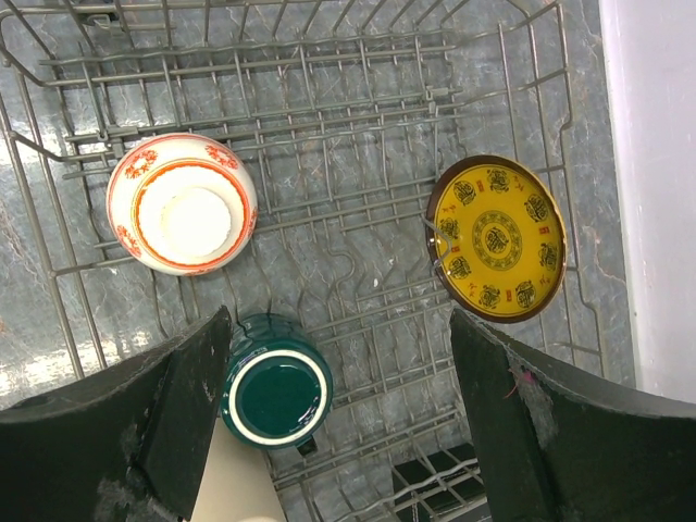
Given that the dark green mug won't move, must the gold-brown patterned plate at (498,260) go left or right to reach it?
Left.
Would a rightward motion of the gripper carry it away from the red-and-white bowl at (182,209)?
Yep.
Relative to the photo, should the red-and-white bowl at (182,209) be pushed down or up so it arrives at the dark green mug?
Down.
